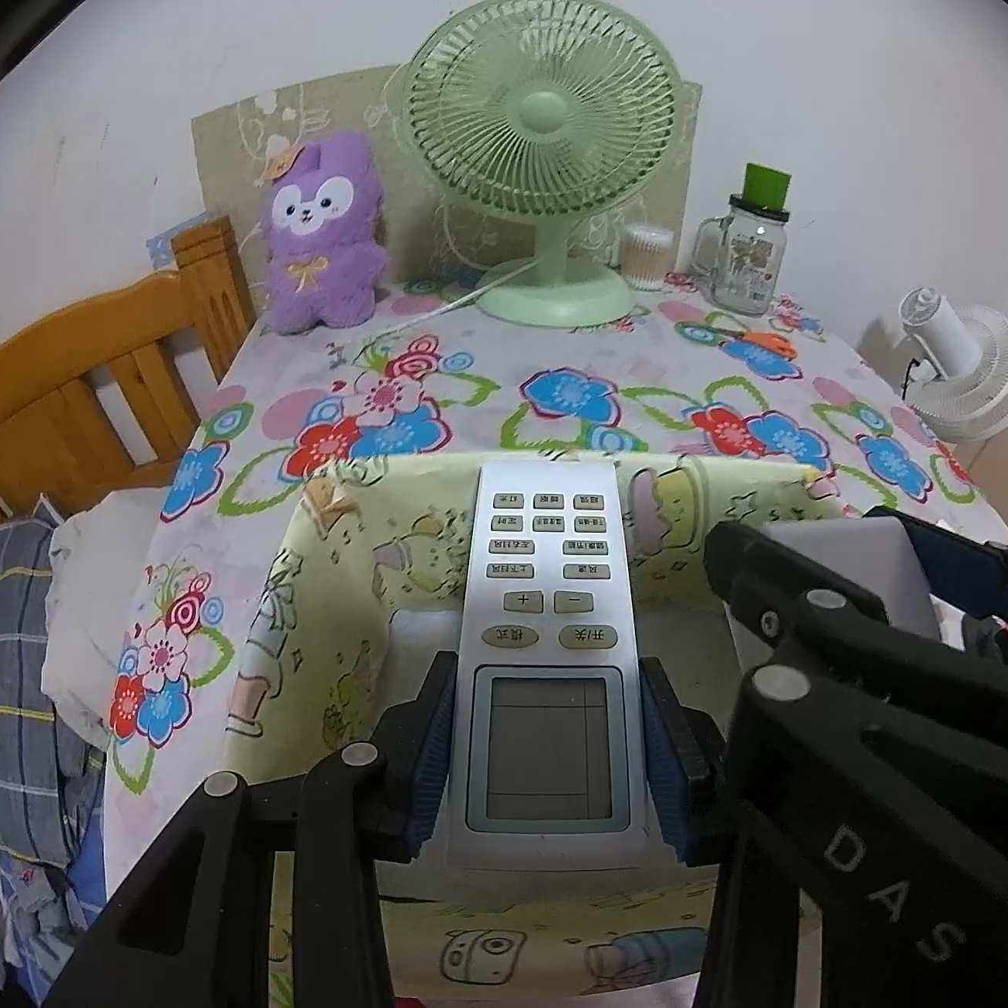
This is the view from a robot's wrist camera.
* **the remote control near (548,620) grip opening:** 0.043 m.
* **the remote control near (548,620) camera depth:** 0.117 m.
